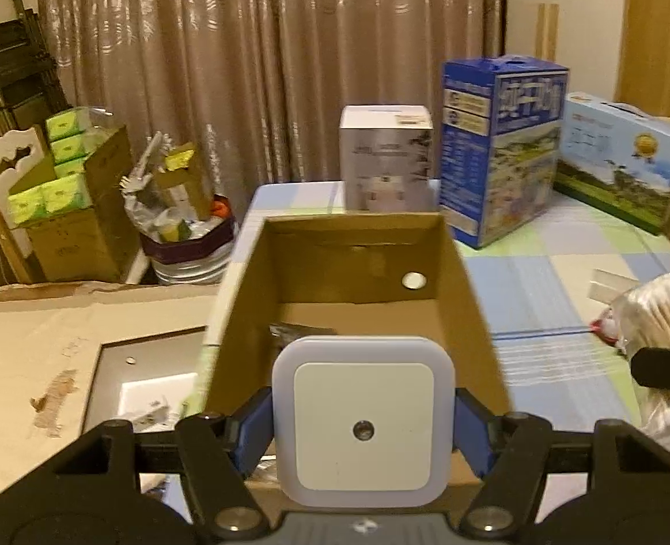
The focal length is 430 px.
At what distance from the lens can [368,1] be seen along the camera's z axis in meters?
1.366

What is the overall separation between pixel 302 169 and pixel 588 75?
45.26 inches

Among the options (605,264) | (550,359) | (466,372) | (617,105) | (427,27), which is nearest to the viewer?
(466,372)

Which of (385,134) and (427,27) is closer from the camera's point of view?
(385,134)

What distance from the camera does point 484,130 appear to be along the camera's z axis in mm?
538

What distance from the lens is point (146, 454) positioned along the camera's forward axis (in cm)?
8.7

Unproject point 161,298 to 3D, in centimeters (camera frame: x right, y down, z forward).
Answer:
(-44.8, 6.3, 104.0)

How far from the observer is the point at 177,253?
3.902ft

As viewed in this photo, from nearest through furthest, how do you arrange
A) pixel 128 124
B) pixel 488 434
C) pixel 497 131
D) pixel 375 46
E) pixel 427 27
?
pixel 488 434, pixel 497 131, pixel 427 27, pixel 375 46, pixel 128 124

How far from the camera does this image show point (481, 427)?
10.6 cm

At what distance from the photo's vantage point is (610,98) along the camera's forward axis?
74.6 centimetres

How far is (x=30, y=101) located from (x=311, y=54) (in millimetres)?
1199

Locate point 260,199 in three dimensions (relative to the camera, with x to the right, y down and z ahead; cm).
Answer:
(-14.6, -14.3, 82.3)

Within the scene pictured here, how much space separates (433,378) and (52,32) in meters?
2.128

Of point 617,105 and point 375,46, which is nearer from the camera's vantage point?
point 617,105

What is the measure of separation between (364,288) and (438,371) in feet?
1.331

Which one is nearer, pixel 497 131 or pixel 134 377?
pixel 497 131

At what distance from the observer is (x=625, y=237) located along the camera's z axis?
65.2 cm

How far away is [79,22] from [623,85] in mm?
1947

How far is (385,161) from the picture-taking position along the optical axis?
0.626m

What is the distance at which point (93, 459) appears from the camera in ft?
0.256

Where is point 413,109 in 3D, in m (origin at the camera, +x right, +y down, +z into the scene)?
(0.122, -0.262, 0.647)

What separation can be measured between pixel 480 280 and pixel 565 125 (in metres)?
0.415
